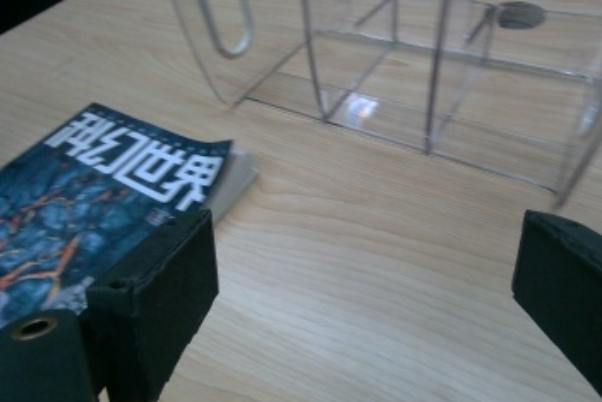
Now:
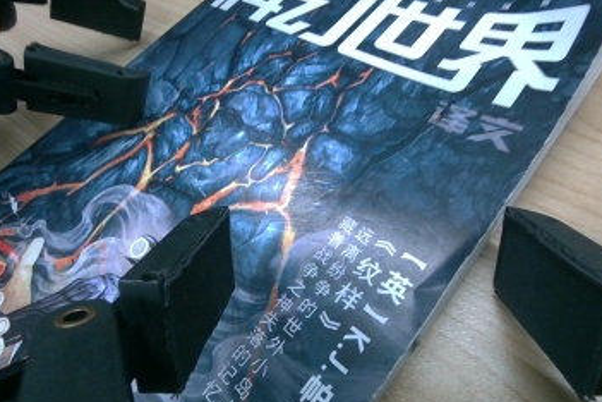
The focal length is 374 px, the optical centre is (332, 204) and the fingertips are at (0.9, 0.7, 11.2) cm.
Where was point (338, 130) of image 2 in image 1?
[99, 226]
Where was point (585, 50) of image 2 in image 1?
[217, 182]
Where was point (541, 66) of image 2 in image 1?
[203, 188]
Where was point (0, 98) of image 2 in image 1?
out of view
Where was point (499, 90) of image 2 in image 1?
[182, 201]
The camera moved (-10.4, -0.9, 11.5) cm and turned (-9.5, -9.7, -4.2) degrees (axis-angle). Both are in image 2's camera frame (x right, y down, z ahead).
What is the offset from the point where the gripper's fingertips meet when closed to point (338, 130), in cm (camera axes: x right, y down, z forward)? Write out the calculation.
Match in image 1: (99, 226)
Lens distortion: small
Corrected for the turn = (99, 226) rotated by (9.5, 9.7, 4.2) degrees = (179, 151)
Parallax in x = 179 − 338 = -159 px
Pixels from centre = 179 − 332 = -153 px
Depth = (focal length × move right − pixels from centre × move ahead) ÷ parallax = (374 × (-10.4) − (-153) × 11.5) ÷ (-159) = (-3889.6 − (-1759.5)) ÷ (-159) = -2130.1 ÷ (-159) = 13.4 cm
Right of the camera = (x − centre x) × depth ÷ focal length = (338 − 332) × 13.4 ÷ 374 = 0.2 cm
Down from the camera = (y − centre y) × depth ÷ focal length = (130 − 204) × 13.4 ÷ 374 = -2.7 cm
From the fingertips = (right, down, depth) − fingertips = (0.2, -2.7, 13.4) − (0.9, 0.7, 11.2) = (-0.7, -3.4, 2.2) cm
Between the fingers? no
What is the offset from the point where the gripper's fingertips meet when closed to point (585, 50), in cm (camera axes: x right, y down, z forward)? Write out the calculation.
Match in image 1: (217, 182)
Lens distortion: small
Corrected for the turn = (217, 182) rotated by (9.5, 9.7, 4.2) degrees = (286, 114)
Parallax in x = 286 − 585 = -299 px
Pixels from centre = 286 − 332 = -46 px
Depth = (focal length × move right − pixels from centre × move ahead) ÷ parallax = (374 × (-10.4) − (-46) × 11.5) ÷ (-299) = (-3889.6 − (-529)) ÷ (-299) = -3360.6 ÷ (-299) = 11.2 cm
Right of the camera = (x − centre x) × depth ÷ focal length = (585 − 332) × 11.2 ÷ 374 = 7.6 cm
Down from the camera = (y − centre y) × depth ÷ focal length = (50 − 204) × 11.2 ÷ 374 = -4.6 cm
From the fingertips = (right, down, depth) − fingertips = (7.6, -4.6, 11.2) − (0.9, 0.7, 11.2) = (6.7, -5.3, 0.0) cm
Between the fingers? no
